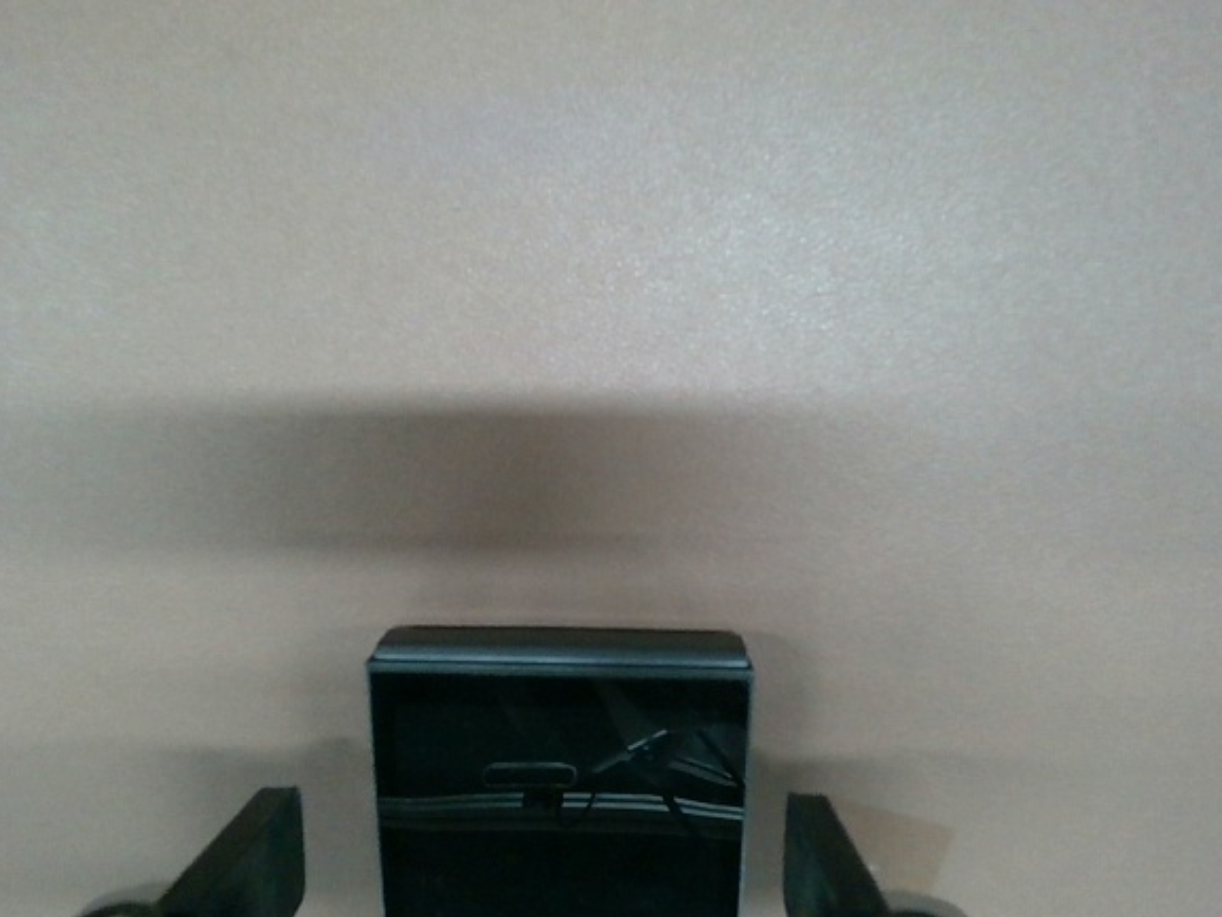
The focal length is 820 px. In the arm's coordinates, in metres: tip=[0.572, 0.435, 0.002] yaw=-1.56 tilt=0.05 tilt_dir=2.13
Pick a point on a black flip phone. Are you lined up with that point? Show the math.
Black flip phone: pixel (555, 814)
Where the gripper would land: (550, 809)
Offset right in the picture ≈ 0.002 m
Offset up in the picture ≈ 0.006 m
Picture right, in the arm's axes = (cos(yaw), sin(yaw)) = (cos(-1.56), sin(-1.56)) = (0.011, -1.000)
Picture up, in the arm's axes = (-sin(yaw), cos(yaw)) = (1.000, 0.011)
Move = offset right × picture right + offset up × picture up = 0.002 × (0.011, -1.000) + 0.006 × (1.000, 0.011) = (0.006, -0.002) m
Target = tip + move = (0.572, 0.435) + (0.006, -0.002) = (0.578, 0.433) m
Length of the move = √(0.006² + (-0.002)²) = 0.006 m
Lined up (within 0.02 m)? 0.006 < 0.02, so yes
